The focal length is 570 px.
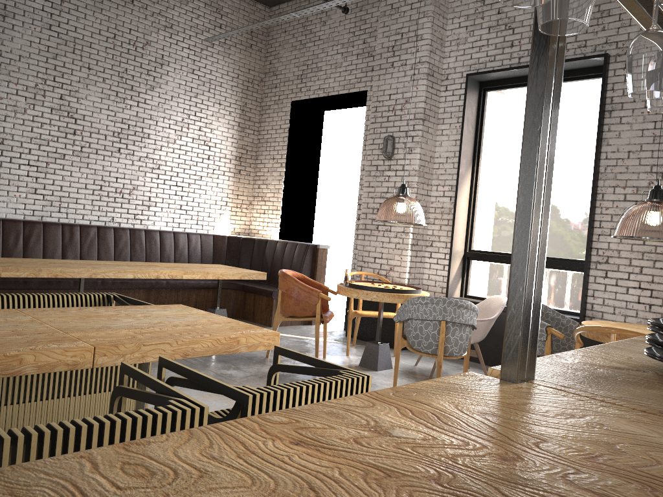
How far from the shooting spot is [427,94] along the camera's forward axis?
6916 mm

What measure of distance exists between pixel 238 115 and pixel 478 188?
14.0 feet

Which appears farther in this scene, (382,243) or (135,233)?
(135,233)

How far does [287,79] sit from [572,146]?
469 cm

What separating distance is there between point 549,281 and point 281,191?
4.40 m

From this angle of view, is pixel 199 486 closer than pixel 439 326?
Yes

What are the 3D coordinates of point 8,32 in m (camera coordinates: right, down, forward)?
(-3.86, -2.44, 6.85)

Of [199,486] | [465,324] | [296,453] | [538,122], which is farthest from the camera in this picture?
[465,324]

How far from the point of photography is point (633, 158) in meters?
5.53

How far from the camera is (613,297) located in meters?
5.58

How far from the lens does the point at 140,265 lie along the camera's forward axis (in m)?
6.53

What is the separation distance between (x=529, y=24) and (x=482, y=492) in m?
6.64

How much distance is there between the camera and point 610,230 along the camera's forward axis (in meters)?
5.64

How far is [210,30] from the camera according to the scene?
8.84 m

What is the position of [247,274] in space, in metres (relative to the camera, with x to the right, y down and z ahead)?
(-1.01, 0.46, 6.90)

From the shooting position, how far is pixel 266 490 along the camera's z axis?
0.58 metres

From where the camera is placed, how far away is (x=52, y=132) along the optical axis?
730cm

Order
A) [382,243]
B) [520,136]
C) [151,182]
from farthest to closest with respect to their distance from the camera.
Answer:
[151,182] > [382,243] > [520,136]

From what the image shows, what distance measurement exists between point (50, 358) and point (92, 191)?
5984 millimetres

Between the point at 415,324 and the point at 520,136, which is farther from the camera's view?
the point at 520,136

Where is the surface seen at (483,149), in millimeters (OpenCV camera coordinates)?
(1851, -1061, 6998)

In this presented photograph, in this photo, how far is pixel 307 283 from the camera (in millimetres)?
6022

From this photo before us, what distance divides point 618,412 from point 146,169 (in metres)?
8.00
